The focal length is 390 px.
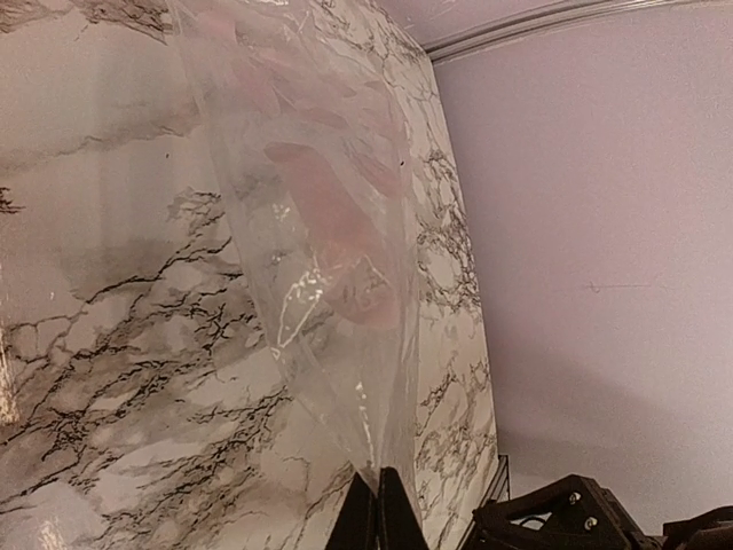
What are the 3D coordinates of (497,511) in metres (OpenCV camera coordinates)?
(0.061, 0.112, 0.160)

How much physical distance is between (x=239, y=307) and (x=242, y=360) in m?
0.03

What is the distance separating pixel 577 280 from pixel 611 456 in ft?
1.01

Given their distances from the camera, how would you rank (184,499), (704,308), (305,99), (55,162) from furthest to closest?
(704,308) → (305,99) → (184,499) → (55,162)

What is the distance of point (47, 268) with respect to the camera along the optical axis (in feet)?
0.36

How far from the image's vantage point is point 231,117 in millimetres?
200

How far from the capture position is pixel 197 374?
0.535 ft

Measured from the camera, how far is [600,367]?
1.725 ft

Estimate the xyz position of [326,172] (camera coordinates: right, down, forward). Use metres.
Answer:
(-0.033, -0.078, 0.264)

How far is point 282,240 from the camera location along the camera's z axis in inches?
8.71

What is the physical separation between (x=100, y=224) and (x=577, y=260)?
23.06 inches

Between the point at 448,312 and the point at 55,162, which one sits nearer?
the point at 55,162

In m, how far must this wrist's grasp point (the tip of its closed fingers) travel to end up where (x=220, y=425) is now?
0.11

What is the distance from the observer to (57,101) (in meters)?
0.11

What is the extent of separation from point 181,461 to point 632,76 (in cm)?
71.1

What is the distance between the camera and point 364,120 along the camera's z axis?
13.02 inches

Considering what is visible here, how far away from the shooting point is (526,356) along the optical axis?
58.4cm

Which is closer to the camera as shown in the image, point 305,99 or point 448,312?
point 305,99

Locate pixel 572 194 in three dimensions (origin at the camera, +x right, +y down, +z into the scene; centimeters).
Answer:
(30.5, -13.5, 53.0)

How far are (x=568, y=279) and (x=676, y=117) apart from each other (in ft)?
1.05

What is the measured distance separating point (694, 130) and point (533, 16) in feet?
1.03

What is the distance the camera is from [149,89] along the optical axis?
0.15m

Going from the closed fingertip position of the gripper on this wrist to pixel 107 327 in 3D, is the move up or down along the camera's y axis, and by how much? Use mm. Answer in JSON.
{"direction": "up", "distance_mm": 35}

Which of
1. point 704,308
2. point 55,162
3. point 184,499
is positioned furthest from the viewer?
point 704,308

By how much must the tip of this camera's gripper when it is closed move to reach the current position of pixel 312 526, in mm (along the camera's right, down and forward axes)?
(-39, 97, 112)

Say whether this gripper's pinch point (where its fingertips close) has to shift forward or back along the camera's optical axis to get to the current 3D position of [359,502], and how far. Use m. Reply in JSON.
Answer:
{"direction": "back", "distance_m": 0.019}

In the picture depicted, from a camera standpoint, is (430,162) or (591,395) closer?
(430,162)
